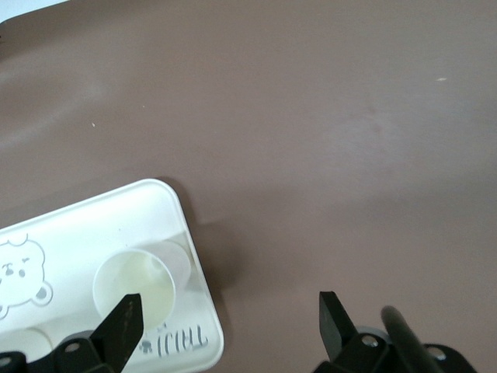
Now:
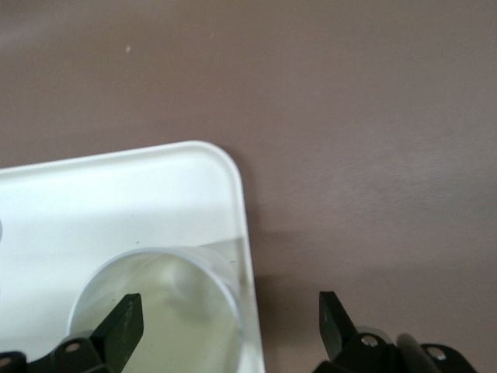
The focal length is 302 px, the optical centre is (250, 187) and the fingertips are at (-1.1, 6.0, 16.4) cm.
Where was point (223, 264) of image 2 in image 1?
[177, 250]
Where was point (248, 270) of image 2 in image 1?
[193, 250]
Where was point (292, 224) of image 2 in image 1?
[218, 216]
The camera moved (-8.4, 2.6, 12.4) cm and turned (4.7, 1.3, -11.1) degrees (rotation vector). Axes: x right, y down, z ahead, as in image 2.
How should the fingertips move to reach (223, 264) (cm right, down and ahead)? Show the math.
In image 1: (177, 250)
Lens distortion: small
Corrected for the turn = (177, 250) rotated by (-4.7, -1.3, 11.1) degrees = (155, 260)
Parallax in x = 155 - 223 = -68 px
Pixels from centre = 155 - 250 = -95 px
Depth = (focal length * move right - pixels from centre * move ahead) / parallax = (302 * (-8.4) - (-95) * 12.4) / (-68) = (-2536.8 - (-1178)) / (-68) = -1358.8 / (-68) = 20.0 cm
Right of the camera = (x - centre x) * depth / focal length = (223 - 250) * 20.0 / 302 = -1.8 cm
Down from the camera = (y - centre y) * depth / focal length = (264 - 187) * 20.0 / 302 = 5.1 cm
Offset = (right, down, depth) - fingertips = (-1.8, 5.1, 20.0) - (-1.1, 6.0, 16.4) = (-0.7, -0.9, 3.6) cm
Between the fingers? no
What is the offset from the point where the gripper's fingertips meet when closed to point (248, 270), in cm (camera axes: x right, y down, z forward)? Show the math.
In image 1: (193, 250)
Lens distortion: small
Corrected for the turn = (193, 250) rotated by (-4.7, -1.3, 11.1) degrees = (171, 263)
Parallax in x = 171 - 248 = -77 px
Pixels from centre = 171 - 250 = -79 px
Depth = (focal length * move right - pixels from centre * move ahead) / parallax = (302 * (-8.4) - (-79) * 12.4) / (-77) = (-2536.8 - (-979.6)) / (-77) = -1557.2 / (-77) = 20.2 cm
Right of the camera = (x - centre x) * depth / focal length = (248 - 250) * 20.2 / 302 = -0.1 cm
Down from the camera = (y - centre y) * depth / focal length = (270 - 187) * 20.2 / 302 = 5.6 cm
Offset = (right, down, depth) - fingertips = (-0.1, 5.6, 20.2) - (-1.1, 6.0, 16.4) = (1.0, -0.4, 3.8) cm
Between the fingers? no
